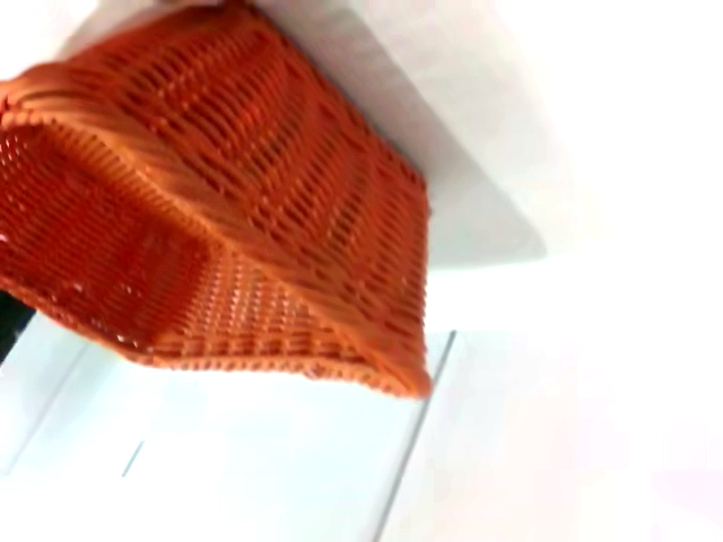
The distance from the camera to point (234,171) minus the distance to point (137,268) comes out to -24 centimeters.
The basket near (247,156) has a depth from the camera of 23 centimeters.
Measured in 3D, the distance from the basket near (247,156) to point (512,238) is 16 centimeters.
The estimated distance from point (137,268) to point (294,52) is 24 centimeters.
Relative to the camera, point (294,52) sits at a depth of 27 centimeters.
